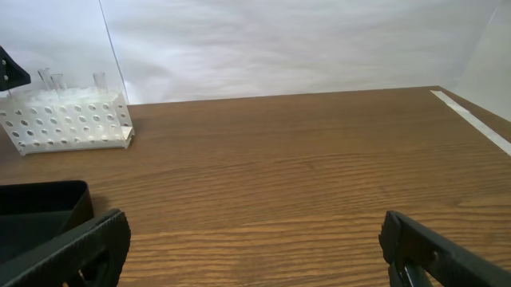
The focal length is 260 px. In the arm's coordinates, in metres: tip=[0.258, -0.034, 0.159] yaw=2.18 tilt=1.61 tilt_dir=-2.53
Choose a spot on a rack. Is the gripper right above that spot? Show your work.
Rack: at (69, 120)
Spot straight below the gripper: below the picture
Offset right in the picture ≈ -0.325 m
Offset up in the picture ≈ 0.290 m
Picture right, in the arm's axes = (cos(yaw), sin(yaw)) = (cos(2.18), sin(2.18)) = (-0.572, 0.820)
Picture up, in the arm's axes = (-sin(yaw), cos(yaw)) = (-0.820, -0.572)
Move = offset right × picture right + offset up × picture up = -0.325 × (-0.572, 0.820) + 0.290 × (-0.820, -0.572) = (-0.052, -0.432) m
New position = tip + move = (0.258, -0.034) + (-0.052, -0.432) = (0.206, -0.466) m
Distance to move = √((-0.052)² + (-0.432)²) = 0.435 m
Lined up (within 0.02 m)? 0.435 ≥ 0.02, so no
